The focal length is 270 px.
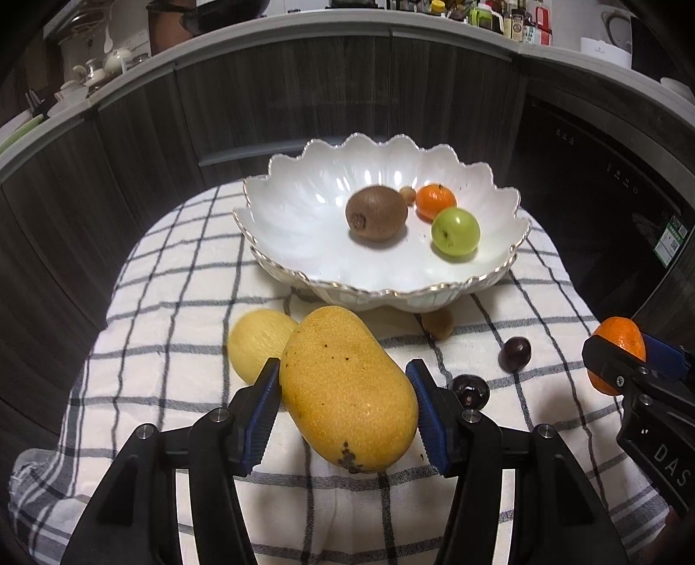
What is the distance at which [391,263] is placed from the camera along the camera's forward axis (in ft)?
0.836

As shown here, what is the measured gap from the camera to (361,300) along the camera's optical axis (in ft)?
0.555

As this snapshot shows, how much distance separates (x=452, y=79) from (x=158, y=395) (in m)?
0.877

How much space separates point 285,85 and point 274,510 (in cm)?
81.5

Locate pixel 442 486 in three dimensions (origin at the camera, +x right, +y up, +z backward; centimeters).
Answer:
(6.1, -12.8, -12.6)

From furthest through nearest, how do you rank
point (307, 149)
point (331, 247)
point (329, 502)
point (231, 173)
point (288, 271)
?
point (231, 173) > point (307, 149) > point (331, 247) > point (288, 271) > point (329, 502)

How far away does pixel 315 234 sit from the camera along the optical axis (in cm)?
29.0

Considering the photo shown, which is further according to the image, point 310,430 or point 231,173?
point 231,173

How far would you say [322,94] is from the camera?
0.595 meters

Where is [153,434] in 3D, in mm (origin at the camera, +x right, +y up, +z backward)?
(-57, -44, -54)

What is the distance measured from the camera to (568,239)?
492mm

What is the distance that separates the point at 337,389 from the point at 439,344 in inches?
5.44

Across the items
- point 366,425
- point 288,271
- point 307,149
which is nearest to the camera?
point 366,425

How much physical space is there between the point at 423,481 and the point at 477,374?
0.300 ft

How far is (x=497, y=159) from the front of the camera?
0.718 m

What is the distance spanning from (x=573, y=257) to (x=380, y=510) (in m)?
0.671

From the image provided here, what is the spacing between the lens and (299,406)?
0.091 meters

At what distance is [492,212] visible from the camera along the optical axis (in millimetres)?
260

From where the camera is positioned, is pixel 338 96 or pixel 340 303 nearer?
pixel 340 303

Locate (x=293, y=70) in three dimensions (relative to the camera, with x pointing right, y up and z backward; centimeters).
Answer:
(-13.9, 56.0, -53.4)

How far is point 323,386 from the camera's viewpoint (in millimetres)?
91

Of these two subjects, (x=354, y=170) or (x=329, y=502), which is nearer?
(x=329, y=502)

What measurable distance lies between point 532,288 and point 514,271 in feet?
0.093
